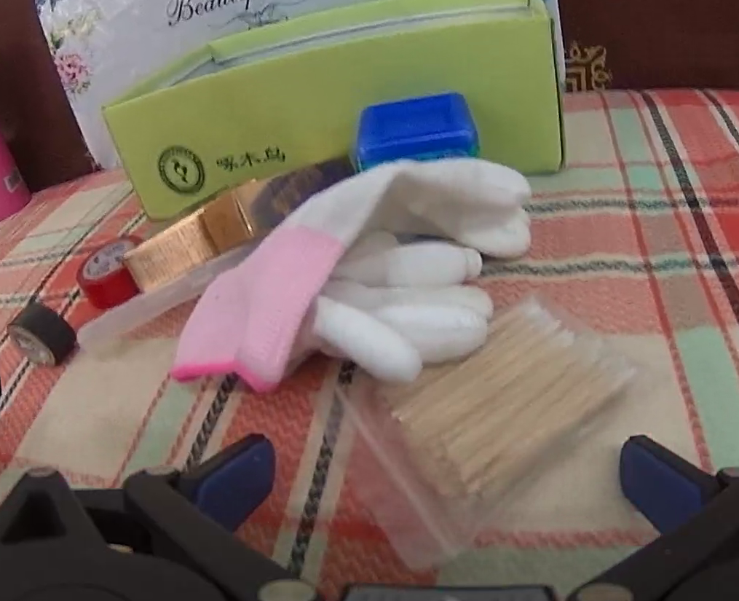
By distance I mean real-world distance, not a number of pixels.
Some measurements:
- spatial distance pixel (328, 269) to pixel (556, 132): 159 mm
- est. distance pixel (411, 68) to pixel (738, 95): 256 mm
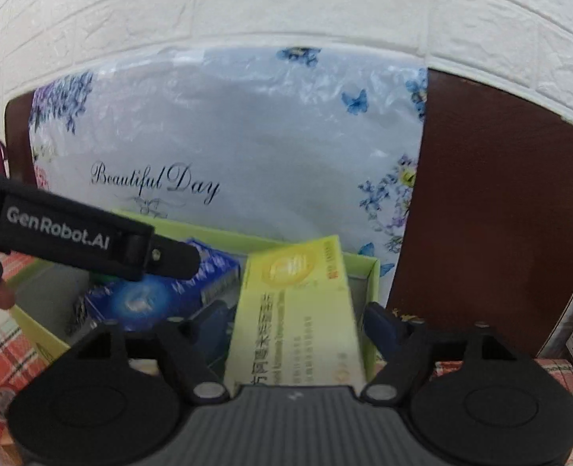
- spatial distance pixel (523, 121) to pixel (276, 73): 188 mm
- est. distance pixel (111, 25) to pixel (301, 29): 218 mm
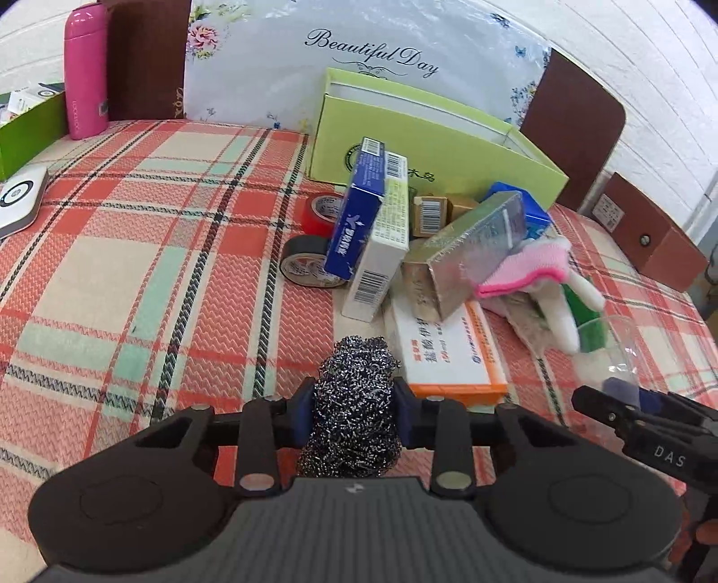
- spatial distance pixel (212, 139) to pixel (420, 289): 303 mm
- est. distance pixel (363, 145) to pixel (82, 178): 272 mm
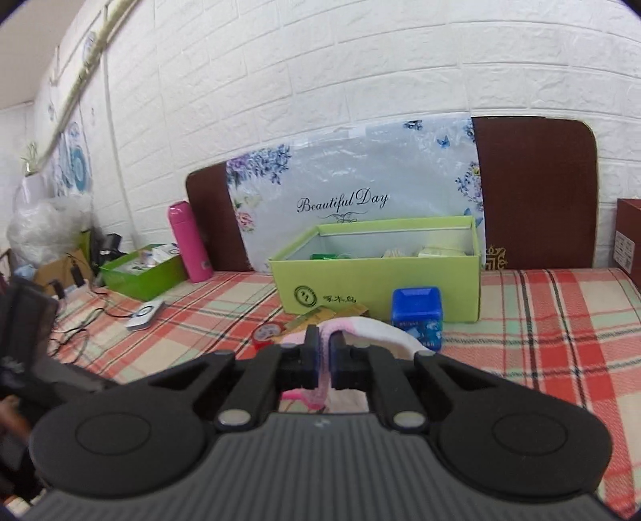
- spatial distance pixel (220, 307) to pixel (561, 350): 509 mm
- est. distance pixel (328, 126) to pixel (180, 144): 403 mm
